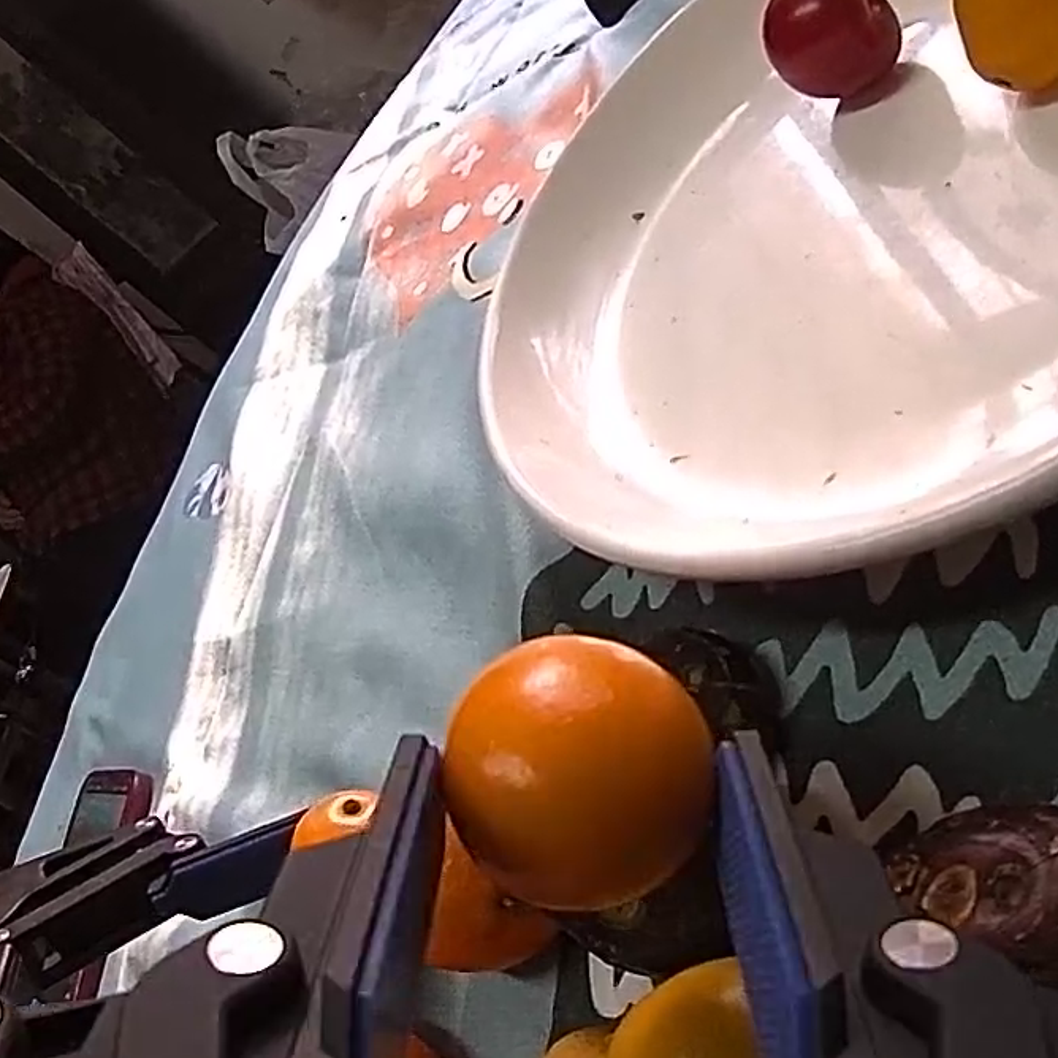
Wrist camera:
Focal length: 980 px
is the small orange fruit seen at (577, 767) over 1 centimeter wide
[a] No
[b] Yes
[b] Yes
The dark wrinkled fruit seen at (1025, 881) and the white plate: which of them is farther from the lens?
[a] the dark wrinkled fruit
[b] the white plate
[b] the white plate
